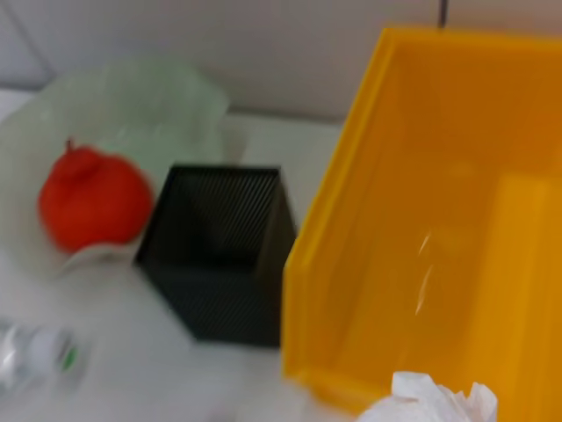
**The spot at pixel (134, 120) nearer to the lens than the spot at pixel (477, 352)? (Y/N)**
N

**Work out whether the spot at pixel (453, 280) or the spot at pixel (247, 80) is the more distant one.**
the spot at pixel (247, 80)

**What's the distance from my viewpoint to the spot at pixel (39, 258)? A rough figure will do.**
about 418 millimetres

